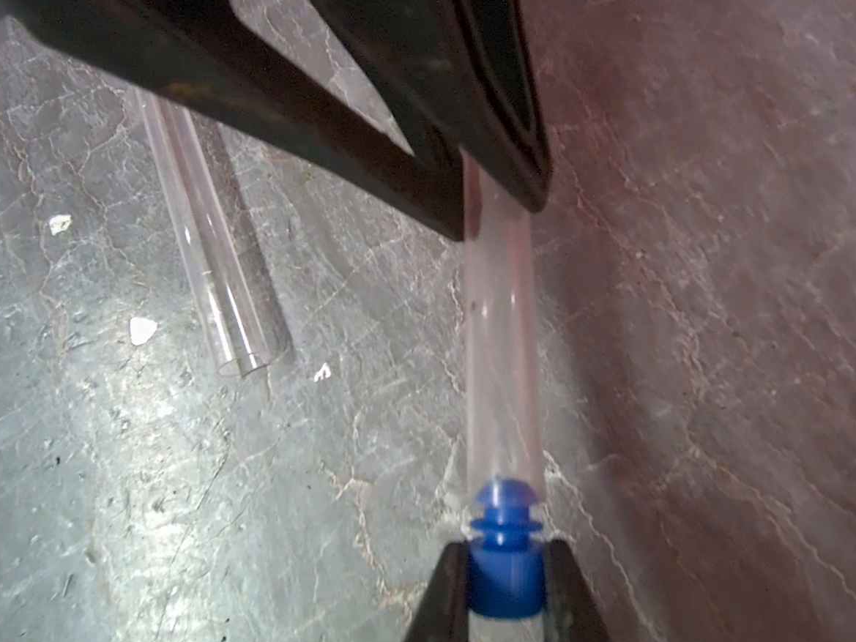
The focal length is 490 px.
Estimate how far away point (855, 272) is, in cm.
17.8
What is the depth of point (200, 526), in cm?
14.3
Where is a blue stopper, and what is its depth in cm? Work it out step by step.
Pixel: (504, 553)
Edge pixels: (469, 549), (540, 549)
Size in pixels = 540 − 469 = 71 px
Physical size ≈ 1.3 cm
Distance from the camera = focal length × physical size / size in pixels = 490 × 1.3 / 71 = 9.0 cm
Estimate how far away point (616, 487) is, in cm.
15.2
